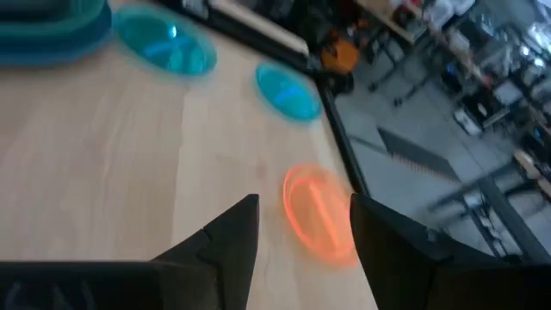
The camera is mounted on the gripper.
1. So how far away from us is point <549, 81> in this picture?
385 centimetres
2. So how far away from us is point <393, 187> in this picture?
235 centimetres
3. So how far away from us is point <300, 133> in this picture?
50 centimetres
4. So how far away from us is point <288, 41> in this picture?
69 centimetres
5. So how far away from us is point <237, 124> in this picture?
42 centimetres
6. So how far away from us is point <290, 22> in this picture?
259 centimetres
7. Along the viewing direction, how far away is point <409, 144>?
314 centimetres
